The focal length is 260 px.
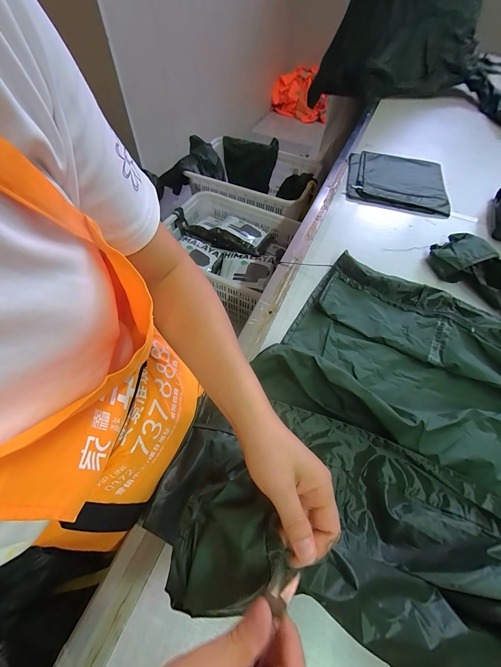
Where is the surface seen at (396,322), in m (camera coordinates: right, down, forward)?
(0.301, -0.024, 0.542)

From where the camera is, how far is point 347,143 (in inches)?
39.50

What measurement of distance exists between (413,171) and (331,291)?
0.704m

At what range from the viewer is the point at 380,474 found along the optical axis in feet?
1.262

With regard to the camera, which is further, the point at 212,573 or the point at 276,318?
the point at 276,318

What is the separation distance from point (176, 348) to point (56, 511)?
0.166 meters

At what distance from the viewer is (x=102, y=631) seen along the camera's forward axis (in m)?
0.299

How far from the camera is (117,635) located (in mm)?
295

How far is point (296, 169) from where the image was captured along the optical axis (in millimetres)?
1788

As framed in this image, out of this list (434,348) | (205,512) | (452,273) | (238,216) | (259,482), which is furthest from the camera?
(238,216)

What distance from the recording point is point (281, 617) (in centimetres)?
18.5

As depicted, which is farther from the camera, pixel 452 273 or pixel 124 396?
pixel 452 273

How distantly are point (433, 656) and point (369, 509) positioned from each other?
137 mm

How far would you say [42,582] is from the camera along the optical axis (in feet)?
2.769

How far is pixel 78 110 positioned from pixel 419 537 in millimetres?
538

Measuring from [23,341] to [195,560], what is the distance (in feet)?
0.733

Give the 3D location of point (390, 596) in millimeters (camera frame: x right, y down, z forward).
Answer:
(134, 253, 252)

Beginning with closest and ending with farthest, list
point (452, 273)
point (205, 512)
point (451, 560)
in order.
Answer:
point (205, 512) → point (451, 560) → point (452, 273)

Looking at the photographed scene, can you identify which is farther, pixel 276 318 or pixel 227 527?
pixel 276 318

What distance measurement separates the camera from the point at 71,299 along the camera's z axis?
16.8 cm

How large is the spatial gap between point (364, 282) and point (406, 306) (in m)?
0.100

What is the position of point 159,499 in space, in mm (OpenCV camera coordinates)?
(-112, 204, 324)

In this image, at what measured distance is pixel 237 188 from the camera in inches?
60.93
